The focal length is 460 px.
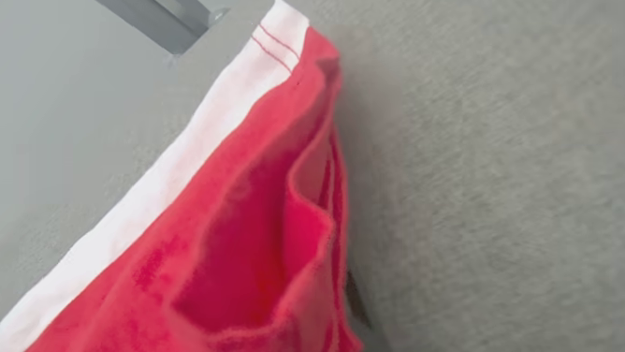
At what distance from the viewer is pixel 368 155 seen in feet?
0.453

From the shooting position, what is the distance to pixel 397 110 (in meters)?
0.138

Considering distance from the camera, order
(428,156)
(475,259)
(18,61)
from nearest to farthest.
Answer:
(475,259)
(428,156)
(18,61)

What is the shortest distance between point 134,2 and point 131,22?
2.4 cm

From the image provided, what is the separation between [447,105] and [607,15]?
0.135 ft

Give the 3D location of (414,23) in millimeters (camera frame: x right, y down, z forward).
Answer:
(32, -48, 151)

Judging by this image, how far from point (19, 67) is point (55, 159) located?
154 mm

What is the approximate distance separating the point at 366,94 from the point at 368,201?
39 millimetres

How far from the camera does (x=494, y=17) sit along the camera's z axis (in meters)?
0.132

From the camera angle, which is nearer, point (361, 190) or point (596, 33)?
point (596, 33)

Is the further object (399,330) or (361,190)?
(361,190)

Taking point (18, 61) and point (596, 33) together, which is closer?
point (596, 33)

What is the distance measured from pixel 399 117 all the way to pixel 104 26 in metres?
0.499

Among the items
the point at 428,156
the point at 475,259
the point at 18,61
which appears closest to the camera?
the point at 475,259

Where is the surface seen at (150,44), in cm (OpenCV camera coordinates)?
(-19.3, -15.5, 56.3)

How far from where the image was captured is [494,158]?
4.40 inches

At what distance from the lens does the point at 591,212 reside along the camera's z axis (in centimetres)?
9.3

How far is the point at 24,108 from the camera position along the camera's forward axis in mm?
594

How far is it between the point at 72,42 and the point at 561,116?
1.850 feet

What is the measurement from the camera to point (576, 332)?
8.5 cm

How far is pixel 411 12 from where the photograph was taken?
0.155 metres

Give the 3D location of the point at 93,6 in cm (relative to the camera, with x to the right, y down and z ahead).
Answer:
(-23.8, -18.3, 51.5)

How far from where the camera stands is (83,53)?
555 mm
